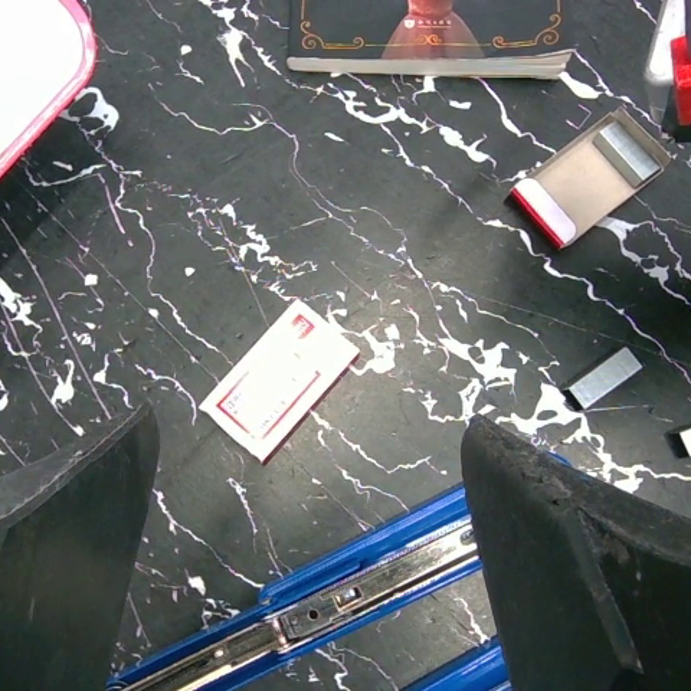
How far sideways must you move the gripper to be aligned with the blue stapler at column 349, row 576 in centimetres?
right: 1.7 centimetres
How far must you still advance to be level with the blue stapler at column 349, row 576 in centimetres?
1.1 centimetres
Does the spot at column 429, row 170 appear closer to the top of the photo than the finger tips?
yes
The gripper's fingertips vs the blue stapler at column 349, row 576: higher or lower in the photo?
higher
